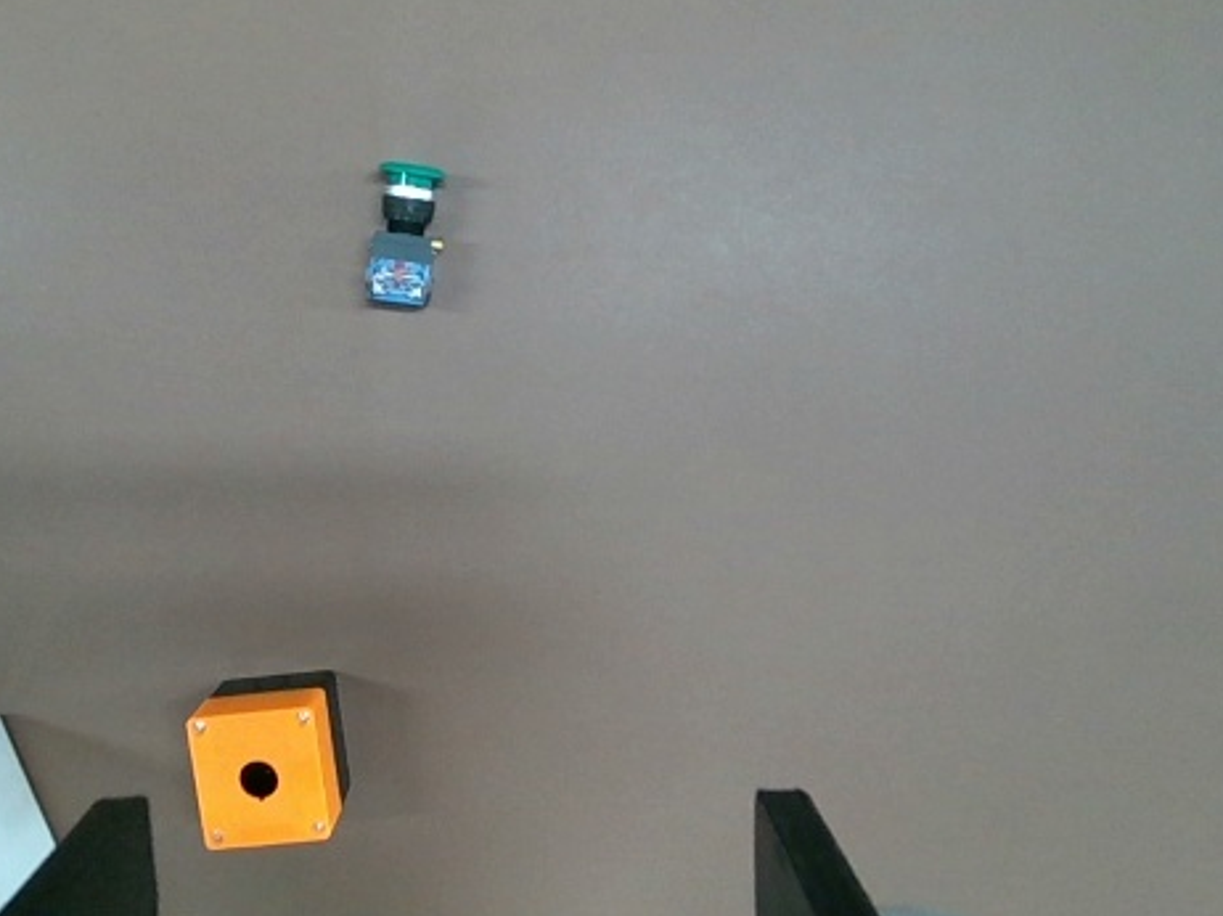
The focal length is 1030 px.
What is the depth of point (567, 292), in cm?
59.8
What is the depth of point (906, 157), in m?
0.58
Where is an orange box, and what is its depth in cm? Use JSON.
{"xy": [266, 745], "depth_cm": 56.9}
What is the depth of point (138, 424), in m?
0.61
